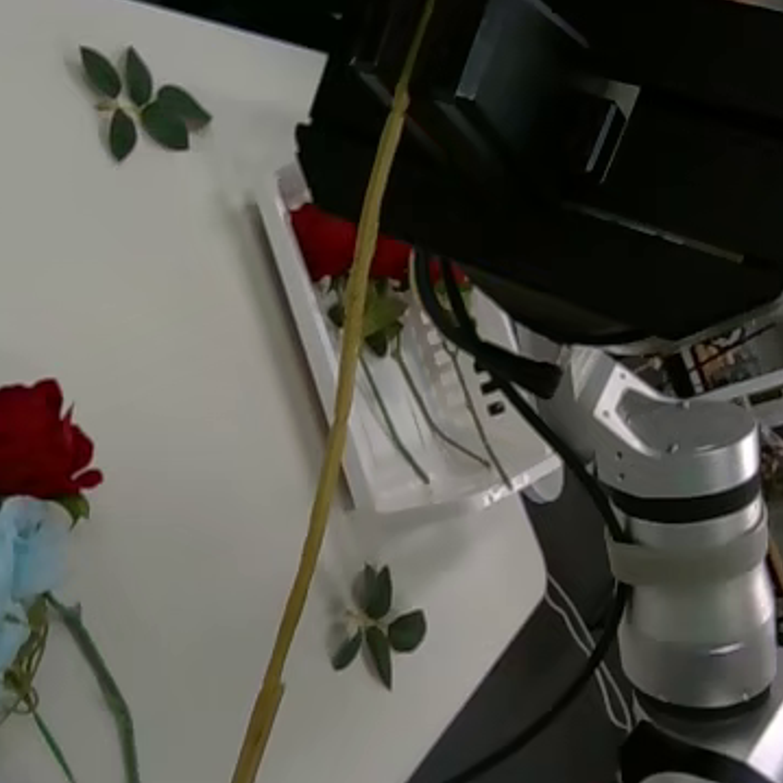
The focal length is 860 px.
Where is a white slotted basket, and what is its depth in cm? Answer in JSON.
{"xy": [374, 467], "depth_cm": 83.1}
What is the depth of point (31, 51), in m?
0.63
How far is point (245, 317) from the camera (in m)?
0.75
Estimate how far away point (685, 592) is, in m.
0.38
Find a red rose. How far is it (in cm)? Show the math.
Pixel: (16, 439)
Edges: (7, 386), (25, 494)
Size in the image = sqrt((25 - 7)**2 + (494 - 386)**2) = 109 px
Physical size ~ 6.1 cm
Distance from the camera = focal length * physical size / size in the image = 860 * 6.1 / 109 = 48.1 cm
